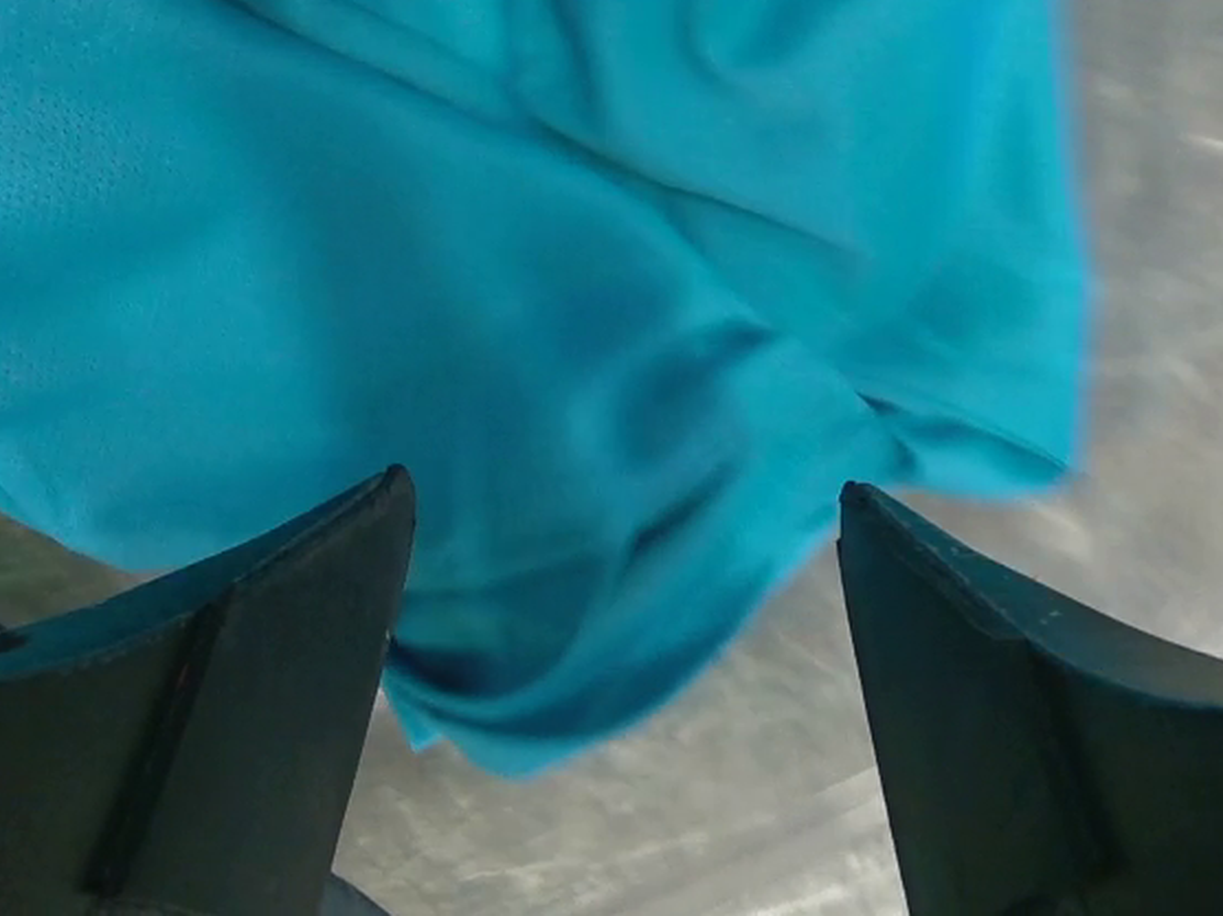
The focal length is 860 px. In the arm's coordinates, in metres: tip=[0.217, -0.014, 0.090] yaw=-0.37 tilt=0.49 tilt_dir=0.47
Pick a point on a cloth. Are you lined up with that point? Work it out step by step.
Cloth: at (620, 196)
Where the gripper would land: (575, 401)
Error right in the image ≈ 0.015 m
Error up in the image ≈ 0.037 m
Image right, in the arm's axes = (cos(yaw), sin(yaw)) = (cos(-0.37), sin(-0.37)) = (0.932, -0.362)
Image up, in the arm's axes = (-sin(yaw), cos(yaw)) = (0.362, 0.932)
Move = error right * image right + error up * image up = 0.015 * (0.932, -0.362) + 0.037 * (0.362, 0.932) = (0.027, 0.029) m
Goal = tip + move = (0.217, -0.014) + (0.027, 0.029) = (0.244, 0.015) m
Distance to move = sqrt(0.027^2 + 0.029^2) = 0.040 m
Lined up (within 0.02 m)? 0.040 >= 0.02, so no
